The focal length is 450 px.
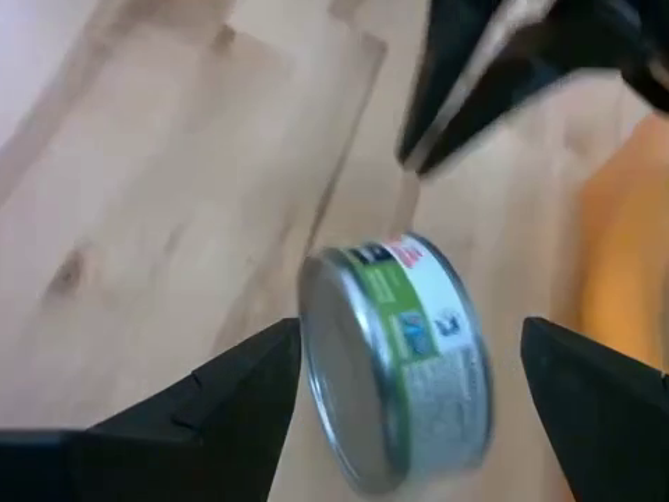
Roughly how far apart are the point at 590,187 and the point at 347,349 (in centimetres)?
21.3

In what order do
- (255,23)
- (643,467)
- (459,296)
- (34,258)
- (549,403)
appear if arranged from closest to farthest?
(643,467)
(549,403)
(459,296)
(34,258)
(255,23)

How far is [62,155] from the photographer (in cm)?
19.8

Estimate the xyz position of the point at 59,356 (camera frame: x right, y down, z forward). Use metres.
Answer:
(-0.098, 0.038, 0.169)

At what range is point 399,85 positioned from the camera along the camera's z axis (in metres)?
0.269

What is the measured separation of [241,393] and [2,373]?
0.136 meters

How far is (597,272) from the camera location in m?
0.225

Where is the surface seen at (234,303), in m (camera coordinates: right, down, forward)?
(-0.041, 0.022, 0.193)

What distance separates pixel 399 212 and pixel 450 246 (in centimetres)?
3.3

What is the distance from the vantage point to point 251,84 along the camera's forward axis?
0.239m

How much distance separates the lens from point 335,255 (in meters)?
0.139

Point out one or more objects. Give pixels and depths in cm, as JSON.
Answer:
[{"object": "can", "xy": [392, 363], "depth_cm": 11.4}]

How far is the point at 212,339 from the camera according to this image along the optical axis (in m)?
0.185

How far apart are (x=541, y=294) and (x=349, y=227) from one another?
11.3cm

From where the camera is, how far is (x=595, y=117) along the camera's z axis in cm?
31.3

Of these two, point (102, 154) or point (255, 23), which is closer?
point (102, 154)

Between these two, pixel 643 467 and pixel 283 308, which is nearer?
pixel 643 467

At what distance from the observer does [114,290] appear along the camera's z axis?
18.3 cm
